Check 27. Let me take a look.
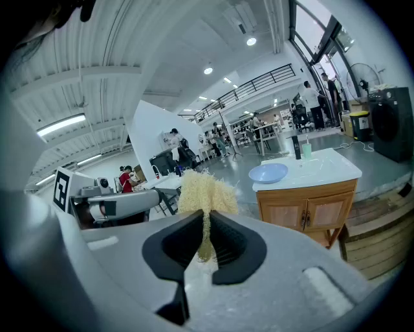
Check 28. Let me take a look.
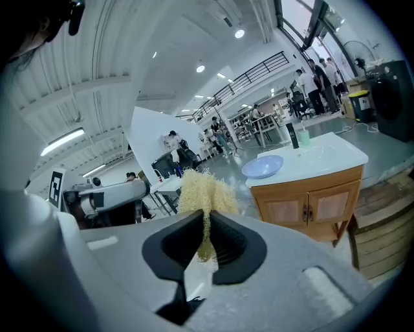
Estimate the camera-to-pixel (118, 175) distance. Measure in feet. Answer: around 12.3 ft
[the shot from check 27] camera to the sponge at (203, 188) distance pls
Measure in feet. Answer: around 0.4 ft
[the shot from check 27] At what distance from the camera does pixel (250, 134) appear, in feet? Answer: around 8.5 ft
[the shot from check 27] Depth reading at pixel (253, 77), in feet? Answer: around 13.1 ft
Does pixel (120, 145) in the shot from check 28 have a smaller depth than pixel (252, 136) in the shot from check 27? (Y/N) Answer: N
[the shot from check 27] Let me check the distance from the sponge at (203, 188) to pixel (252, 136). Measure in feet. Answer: around 9.6 ft
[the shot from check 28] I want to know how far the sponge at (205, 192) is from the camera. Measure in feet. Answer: around 0.4 ft
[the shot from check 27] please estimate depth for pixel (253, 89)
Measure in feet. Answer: around 13.6 ft
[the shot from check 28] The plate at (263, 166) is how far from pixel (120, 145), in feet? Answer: around 16.4 ft
